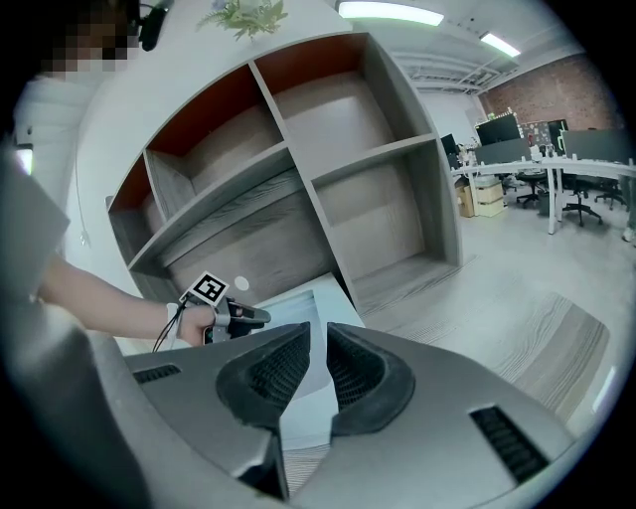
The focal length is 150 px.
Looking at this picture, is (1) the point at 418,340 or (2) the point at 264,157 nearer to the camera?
(1) the point at 418,340

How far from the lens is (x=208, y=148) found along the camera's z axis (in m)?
0.31

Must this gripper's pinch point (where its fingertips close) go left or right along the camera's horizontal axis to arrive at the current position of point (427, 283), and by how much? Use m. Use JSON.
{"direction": "right", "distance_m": 0.237}

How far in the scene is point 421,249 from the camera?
0.39 meters

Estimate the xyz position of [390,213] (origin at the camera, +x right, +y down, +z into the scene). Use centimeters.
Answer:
(18.4, -9.8, 36.2)

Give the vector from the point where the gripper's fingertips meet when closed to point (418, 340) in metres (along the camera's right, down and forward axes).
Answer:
(0.156, 0.081, 0.074)

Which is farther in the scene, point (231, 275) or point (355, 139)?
point (231, 275)

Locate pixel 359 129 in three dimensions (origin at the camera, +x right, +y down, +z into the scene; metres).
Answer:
(0.098, -0.296, 0.301)

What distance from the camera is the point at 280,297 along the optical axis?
0.38 m

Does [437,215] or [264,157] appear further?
[437,215]

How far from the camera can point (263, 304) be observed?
377 mm

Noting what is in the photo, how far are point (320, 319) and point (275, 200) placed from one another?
0.28 m

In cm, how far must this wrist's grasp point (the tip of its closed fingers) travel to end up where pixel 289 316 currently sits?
27.4

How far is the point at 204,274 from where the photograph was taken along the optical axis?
27.1cm

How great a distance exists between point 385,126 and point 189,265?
70.8 centimetres

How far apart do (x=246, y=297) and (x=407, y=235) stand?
516mm

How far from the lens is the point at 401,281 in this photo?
31.8 cm

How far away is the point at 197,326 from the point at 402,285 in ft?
1.40

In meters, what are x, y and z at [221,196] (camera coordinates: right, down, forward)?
(-0.206, -0.115, 0.272)

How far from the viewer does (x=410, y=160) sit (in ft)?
0.96

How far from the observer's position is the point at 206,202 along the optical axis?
0.833ft

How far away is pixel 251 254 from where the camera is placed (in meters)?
0.40

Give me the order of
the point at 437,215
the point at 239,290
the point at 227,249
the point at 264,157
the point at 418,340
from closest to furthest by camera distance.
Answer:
the point at 418,340, the point at 264,157, the point at 437,215, the point at 227,249, the point at 239,290

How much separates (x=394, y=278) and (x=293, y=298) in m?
0.25

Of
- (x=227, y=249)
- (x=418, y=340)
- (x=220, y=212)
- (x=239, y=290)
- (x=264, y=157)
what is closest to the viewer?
(x=418, y=340)

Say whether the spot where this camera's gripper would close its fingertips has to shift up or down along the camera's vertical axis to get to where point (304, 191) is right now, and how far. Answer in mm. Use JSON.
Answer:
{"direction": "up", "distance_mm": 196}

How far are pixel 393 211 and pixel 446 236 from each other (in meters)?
0.14
